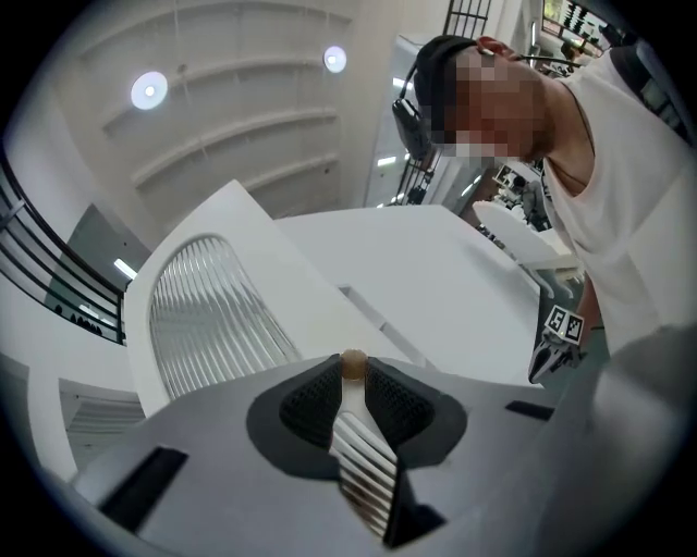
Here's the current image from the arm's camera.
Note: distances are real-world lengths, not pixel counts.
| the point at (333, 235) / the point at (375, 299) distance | 0.75 meters |
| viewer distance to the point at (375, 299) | 1.06 meters |
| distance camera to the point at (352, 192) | 5.29 meters |
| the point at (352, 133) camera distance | 3.90 meters |
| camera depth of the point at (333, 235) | 1.48 meters |
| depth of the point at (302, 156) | 3.95 meters |
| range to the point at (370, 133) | 3.75 meters |
